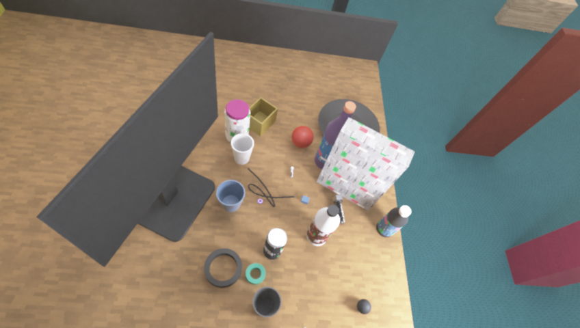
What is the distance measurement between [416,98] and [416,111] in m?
0.13

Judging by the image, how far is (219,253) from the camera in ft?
3.17

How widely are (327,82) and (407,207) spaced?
0.64 meters

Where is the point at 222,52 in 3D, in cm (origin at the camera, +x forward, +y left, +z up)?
(138.6, 27.2, 44.8)

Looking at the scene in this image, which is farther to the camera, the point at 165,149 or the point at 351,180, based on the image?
the point at 351,180

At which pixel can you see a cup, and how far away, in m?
[242,145], 1.138 m

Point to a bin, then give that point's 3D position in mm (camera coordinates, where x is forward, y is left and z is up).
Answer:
[260,115], at (1255, 106, 179)

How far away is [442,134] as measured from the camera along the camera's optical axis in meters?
2.56

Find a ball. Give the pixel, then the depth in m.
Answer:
[364, 306], 0.938 m

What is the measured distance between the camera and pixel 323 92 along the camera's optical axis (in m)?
1.36

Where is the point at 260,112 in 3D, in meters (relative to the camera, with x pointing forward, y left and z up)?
(1.261, 0.109, 0.189)

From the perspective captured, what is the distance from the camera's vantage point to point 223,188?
103.7 cm

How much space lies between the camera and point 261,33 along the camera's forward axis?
1.39 metres

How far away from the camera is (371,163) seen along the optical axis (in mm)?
936

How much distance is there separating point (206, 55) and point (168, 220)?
0.49 metres

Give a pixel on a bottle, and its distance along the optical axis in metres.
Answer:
(393, 221), 0.998 metres

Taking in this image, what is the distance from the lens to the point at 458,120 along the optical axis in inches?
104.51

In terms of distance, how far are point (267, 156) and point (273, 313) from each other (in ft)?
1.68

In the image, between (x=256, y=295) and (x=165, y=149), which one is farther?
(x=256, y=295)

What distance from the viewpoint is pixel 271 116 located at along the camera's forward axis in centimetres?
118.7

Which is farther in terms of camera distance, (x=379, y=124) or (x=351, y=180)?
(x=379, y=124)
